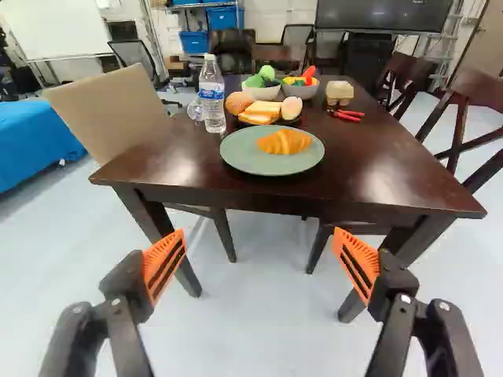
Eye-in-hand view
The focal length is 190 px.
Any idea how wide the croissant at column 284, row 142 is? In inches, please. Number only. 2.3
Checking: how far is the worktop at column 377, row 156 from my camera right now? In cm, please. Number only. 45.2
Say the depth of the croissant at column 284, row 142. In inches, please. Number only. 17.4
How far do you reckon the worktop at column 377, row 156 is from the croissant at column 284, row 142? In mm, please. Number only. 230
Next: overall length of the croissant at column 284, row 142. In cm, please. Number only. 13.5
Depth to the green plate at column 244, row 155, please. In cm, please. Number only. 44.9
